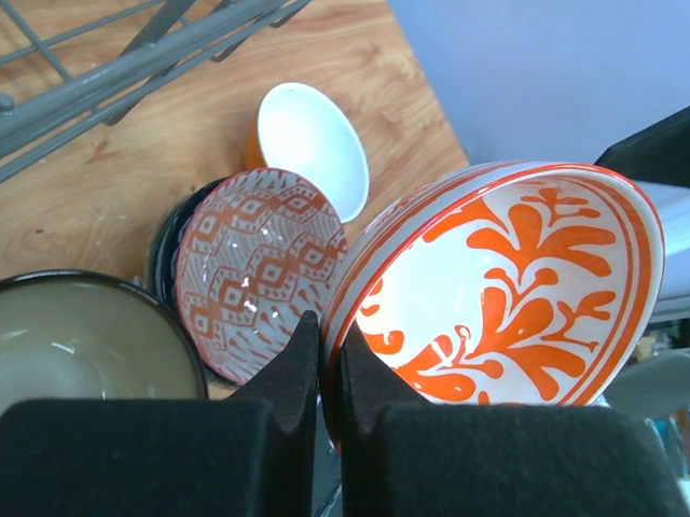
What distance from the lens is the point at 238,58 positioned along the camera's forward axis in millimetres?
407

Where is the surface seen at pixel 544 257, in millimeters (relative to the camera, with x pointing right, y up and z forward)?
(73, 0, 170)

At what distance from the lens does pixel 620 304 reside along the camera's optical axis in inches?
6.29

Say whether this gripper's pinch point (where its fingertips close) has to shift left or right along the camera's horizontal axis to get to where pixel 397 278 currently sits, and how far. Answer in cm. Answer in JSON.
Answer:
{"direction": "right", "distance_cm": 2.4}

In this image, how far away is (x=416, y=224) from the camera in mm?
116

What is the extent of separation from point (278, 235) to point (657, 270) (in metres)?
0.207

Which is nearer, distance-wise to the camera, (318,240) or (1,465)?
(1,465)

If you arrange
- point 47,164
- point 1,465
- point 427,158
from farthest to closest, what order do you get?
point 427,158 → point 47,164 → point 1,465

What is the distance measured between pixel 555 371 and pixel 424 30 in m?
0.653

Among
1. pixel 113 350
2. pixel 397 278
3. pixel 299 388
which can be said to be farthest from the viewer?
pixel 113 350

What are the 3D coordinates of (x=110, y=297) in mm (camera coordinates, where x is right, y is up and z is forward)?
(-93, -16, 180)

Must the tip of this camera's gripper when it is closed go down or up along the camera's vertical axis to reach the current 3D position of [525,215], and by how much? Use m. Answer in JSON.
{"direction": "up", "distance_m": 0.035}

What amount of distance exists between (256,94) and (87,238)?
0.206 meters

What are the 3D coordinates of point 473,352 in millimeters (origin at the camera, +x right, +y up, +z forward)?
(51, -38, 187)

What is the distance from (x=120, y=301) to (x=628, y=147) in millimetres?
210

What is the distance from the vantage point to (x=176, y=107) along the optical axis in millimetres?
346

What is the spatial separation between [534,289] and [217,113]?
0.292 m

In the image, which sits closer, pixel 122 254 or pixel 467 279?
pixel 467 279

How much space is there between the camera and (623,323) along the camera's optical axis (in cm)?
16.0

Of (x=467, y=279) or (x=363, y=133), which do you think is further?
(x=363, y=133)

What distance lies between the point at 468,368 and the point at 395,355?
1.23 inches

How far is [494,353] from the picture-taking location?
7.30 inches

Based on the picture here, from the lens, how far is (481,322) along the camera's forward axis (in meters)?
0.185

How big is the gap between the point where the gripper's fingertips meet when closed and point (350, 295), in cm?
3.8

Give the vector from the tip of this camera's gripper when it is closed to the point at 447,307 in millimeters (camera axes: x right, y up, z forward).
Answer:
(45, 1, 33)

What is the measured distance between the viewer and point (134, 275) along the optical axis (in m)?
0.290

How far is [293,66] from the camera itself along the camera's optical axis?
0.461 metres
